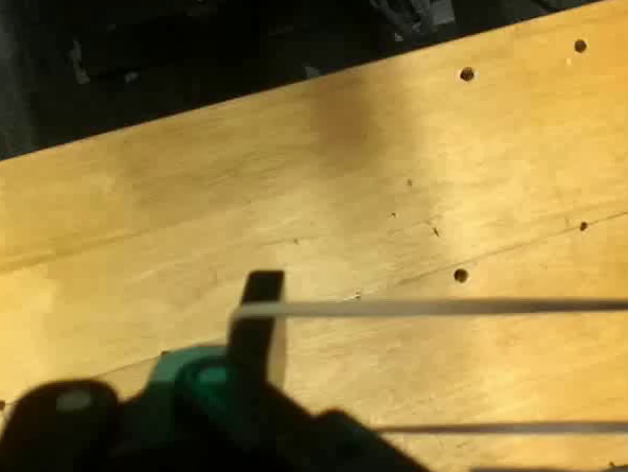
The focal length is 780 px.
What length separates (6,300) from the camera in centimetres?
48.9

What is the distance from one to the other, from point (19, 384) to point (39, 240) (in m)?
0.090

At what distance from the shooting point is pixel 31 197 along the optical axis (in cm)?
48.5

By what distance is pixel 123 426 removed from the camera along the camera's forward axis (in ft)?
0.373

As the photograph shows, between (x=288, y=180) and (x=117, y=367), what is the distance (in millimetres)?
158

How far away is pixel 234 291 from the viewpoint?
1.638 feet

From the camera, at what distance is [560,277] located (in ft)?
1.693

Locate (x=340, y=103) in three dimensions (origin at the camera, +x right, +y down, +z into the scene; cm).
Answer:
(1.7, -8.5, 49.4)

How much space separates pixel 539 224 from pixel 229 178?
8.12 inches

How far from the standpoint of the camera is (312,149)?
0.495m

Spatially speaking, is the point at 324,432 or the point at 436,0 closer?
the point at 324,432

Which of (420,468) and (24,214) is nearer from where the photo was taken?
(420,468)

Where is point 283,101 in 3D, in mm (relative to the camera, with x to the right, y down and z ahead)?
(-19, -86, 491)

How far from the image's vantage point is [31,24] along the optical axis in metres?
1.179

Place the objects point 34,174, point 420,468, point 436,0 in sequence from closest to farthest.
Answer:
point 420,468 → point 34,174 → point 436,0

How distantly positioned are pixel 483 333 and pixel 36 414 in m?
0.437

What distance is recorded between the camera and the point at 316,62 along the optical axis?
1.216 meters
